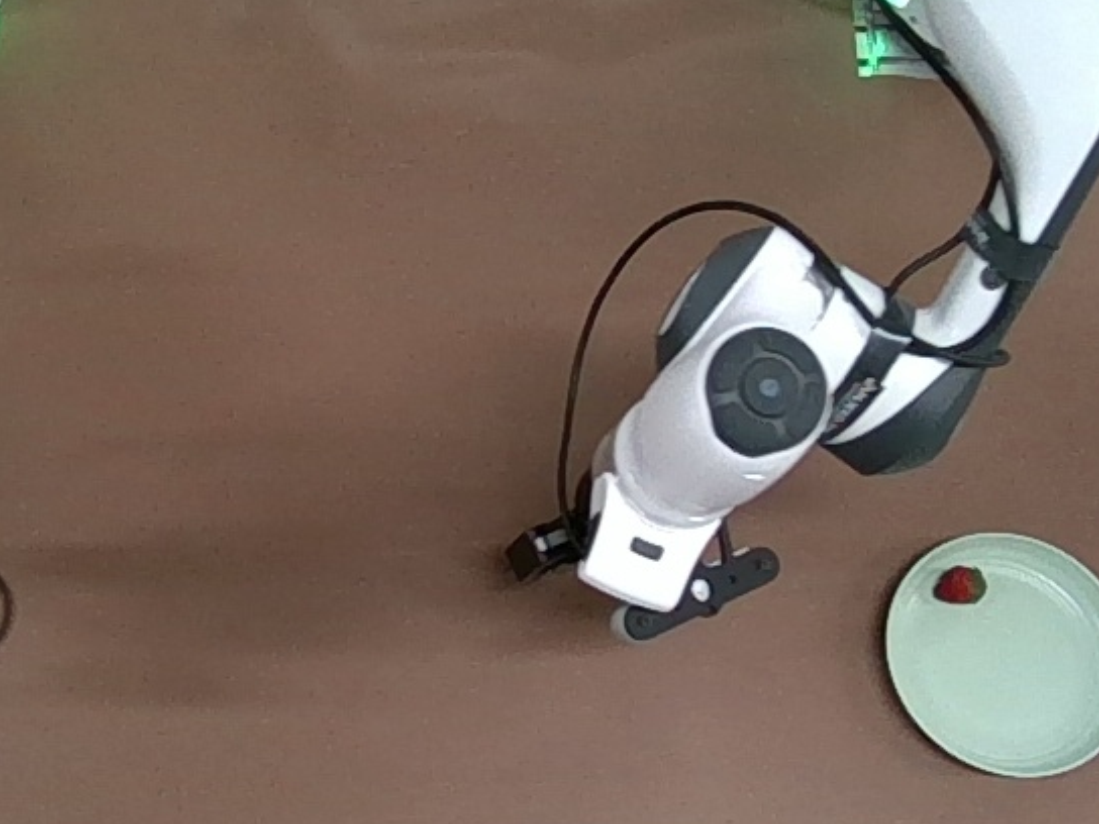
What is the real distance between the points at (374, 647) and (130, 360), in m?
0.336
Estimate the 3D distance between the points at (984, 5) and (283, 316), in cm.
65.3
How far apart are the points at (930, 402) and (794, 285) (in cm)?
10.3
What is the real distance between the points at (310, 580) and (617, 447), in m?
0.363
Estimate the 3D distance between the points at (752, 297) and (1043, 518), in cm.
52.0
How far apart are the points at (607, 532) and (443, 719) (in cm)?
29.7
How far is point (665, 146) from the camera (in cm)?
122.4
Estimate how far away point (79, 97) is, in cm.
123.9
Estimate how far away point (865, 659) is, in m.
1.065
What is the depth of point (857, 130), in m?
1.223
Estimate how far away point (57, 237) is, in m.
1.191
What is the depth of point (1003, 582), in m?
1.080
